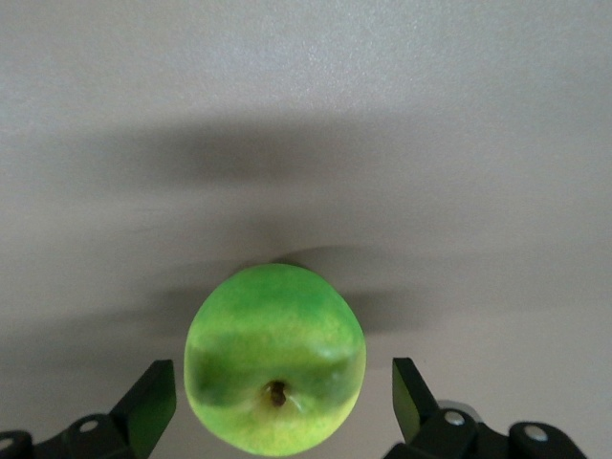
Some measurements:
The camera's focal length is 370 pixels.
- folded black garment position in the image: No folded black garment in this image.
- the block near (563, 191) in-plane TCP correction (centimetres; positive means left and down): Not in frame.
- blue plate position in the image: Not in view.
